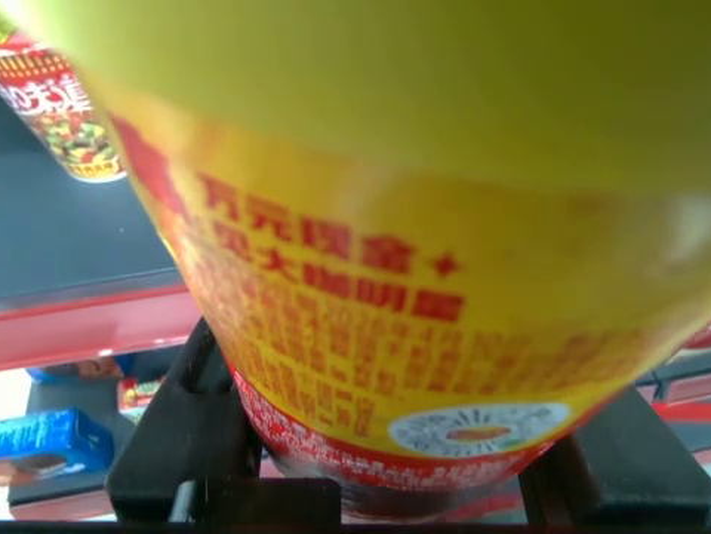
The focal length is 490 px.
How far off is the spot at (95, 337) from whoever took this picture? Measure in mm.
about 286 millimeters
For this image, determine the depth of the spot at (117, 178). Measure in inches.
about 13.0 inches
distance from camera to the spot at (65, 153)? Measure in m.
about 0.302 meters
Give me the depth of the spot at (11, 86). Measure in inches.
about 10.0 inches
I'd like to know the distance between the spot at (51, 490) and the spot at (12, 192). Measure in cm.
about 45.1 centimeters
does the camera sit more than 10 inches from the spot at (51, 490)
yes
